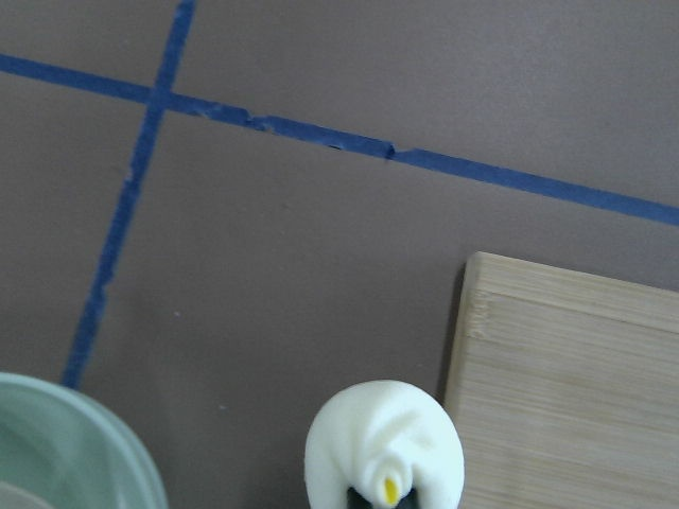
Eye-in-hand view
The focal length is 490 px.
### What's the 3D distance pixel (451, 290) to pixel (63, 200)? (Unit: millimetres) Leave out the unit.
206

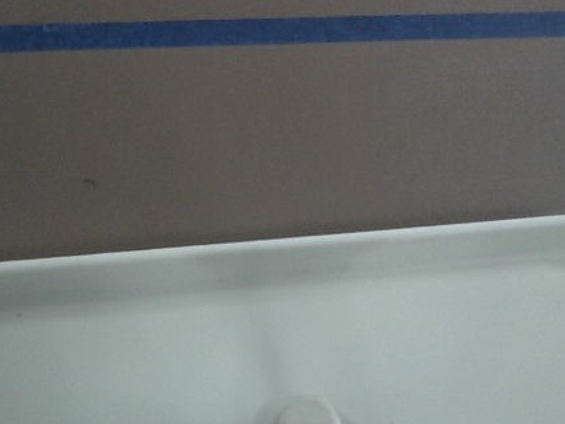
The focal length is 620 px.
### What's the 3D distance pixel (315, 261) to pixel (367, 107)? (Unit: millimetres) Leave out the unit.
55

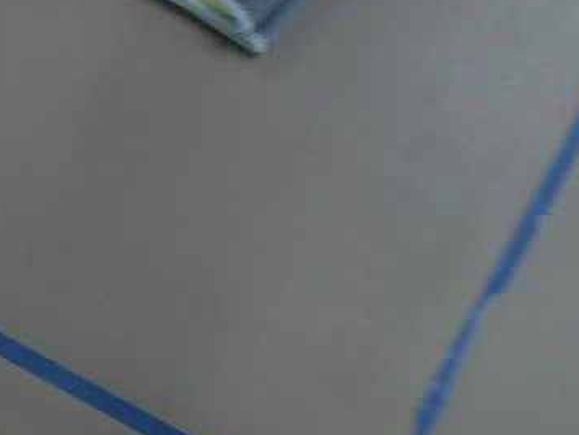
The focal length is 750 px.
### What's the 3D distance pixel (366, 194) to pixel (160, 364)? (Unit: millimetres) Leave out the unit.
127

